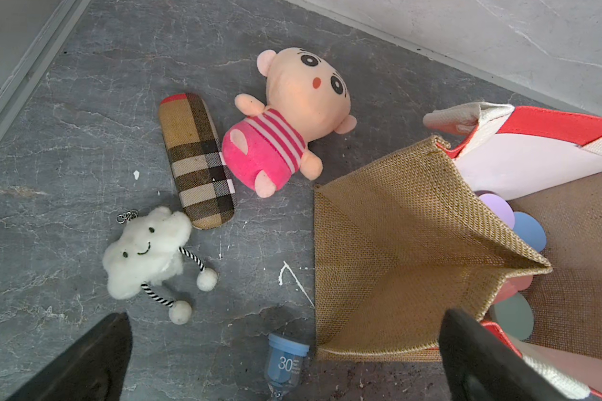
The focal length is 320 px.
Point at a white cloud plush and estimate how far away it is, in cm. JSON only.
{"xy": [146, 252], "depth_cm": 32.1}
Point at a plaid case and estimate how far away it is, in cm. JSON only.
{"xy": [197, 162], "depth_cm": 36.8}
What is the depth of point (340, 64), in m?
0.504
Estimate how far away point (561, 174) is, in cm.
31.6
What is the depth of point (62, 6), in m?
0.452
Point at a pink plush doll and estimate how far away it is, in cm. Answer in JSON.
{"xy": [289, 116], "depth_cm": 37.2}
